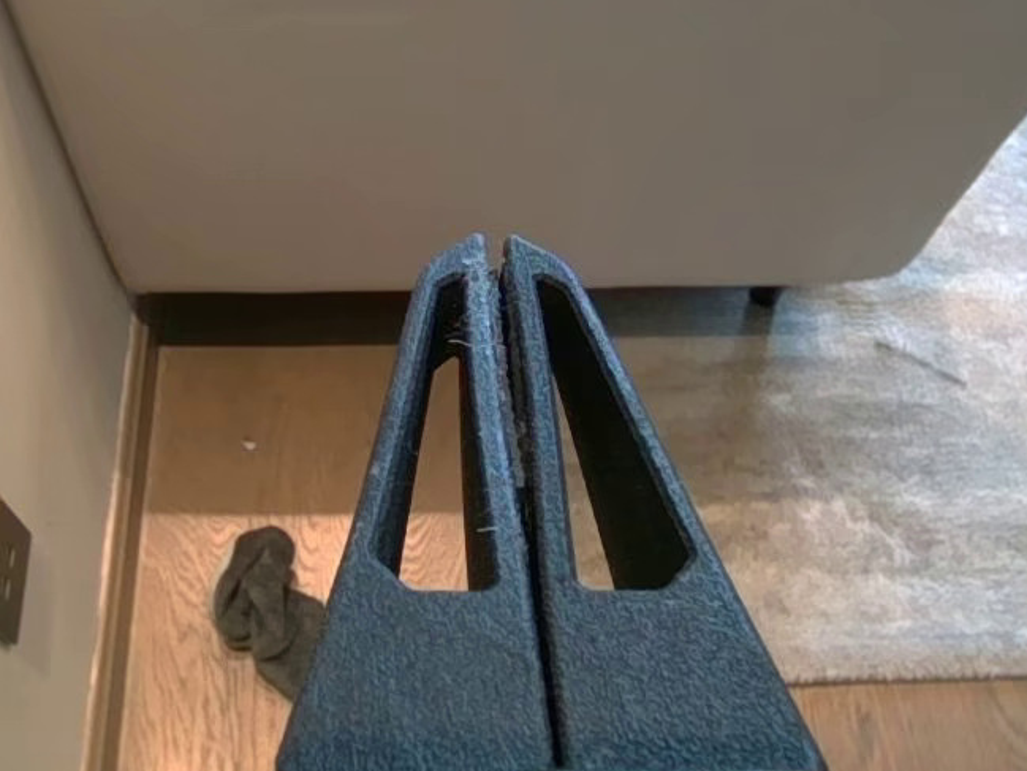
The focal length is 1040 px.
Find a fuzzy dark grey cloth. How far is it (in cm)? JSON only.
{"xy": [268, 616], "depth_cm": 101.3}
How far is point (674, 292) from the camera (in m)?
1.281
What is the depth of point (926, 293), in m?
1.291
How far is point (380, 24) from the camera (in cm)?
76.5
